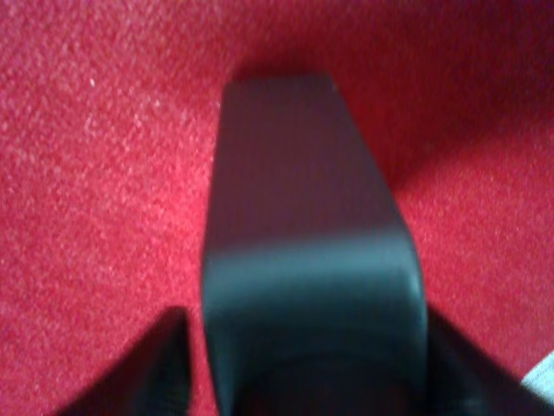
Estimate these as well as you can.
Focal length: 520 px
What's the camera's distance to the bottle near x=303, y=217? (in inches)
3.6 inches

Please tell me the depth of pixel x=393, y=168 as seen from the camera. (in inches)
7.1 inches

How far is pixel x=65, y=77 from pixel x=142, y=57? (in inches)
1.0 inches

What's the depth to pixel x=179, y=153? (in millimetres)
174 millimetres

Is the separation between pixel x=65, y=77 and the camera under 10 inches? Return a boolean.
true

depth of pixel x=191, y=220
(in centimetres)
18.7 centimetres

